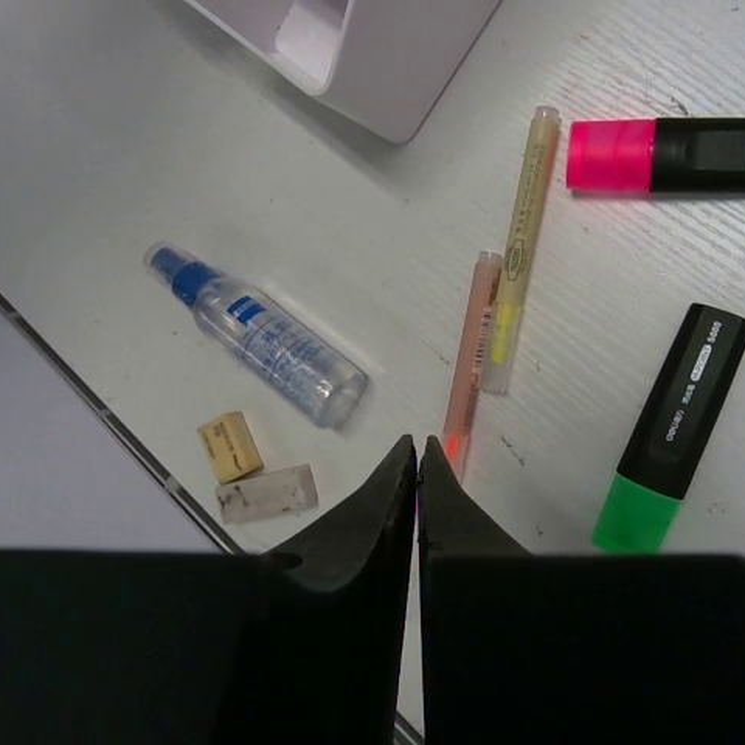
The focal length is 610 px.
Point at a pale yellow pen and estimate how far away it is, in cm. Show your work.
Location: (542, 140)
Edge pixels: (492, 391), (549, 108)
Size in the image = sqrt((549 - 492)^2 + (391 - 108)^2) = 289 px
True size: about 11.9 cm
Depth = focal length * true size / size in the image = 610 * 11.9 / 289 = 25.1 cm
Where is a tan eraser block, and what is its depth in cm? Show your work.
Location: (232, 450)
Edge pixels: (217, 417), (241, 476)
Size in the image = sqrt((241 - 217)^2 + (476 - 417)^2) = 64 px
True size: about 3.3 cm
Depth = focal length * true size / size in the image = 610 * 3.3 / 64 = 31.5 cm
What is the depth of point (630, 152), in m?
0.23
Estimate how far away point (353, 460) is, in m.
0.30
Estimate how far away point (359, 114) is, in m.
0.24
